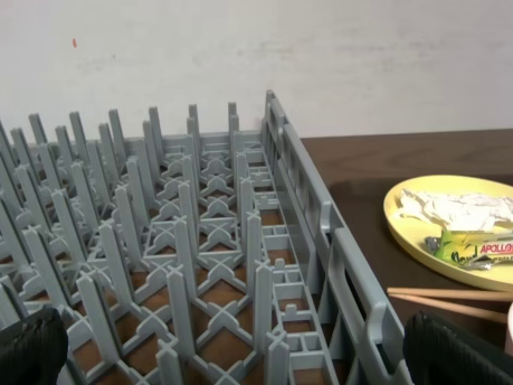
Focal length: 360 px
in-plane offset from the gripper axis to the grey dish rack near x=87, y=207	15cm to the left, then 10cm down
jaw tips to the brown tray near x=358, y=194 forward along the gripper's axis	33cm
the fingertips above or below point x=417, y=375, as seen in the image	above
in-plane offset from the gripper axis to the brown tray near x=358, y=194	16cm to the right, then 12cm down
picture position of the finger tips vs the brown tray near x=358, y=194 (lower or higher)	lower
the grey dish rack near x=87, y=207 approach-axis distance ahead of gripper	27cm
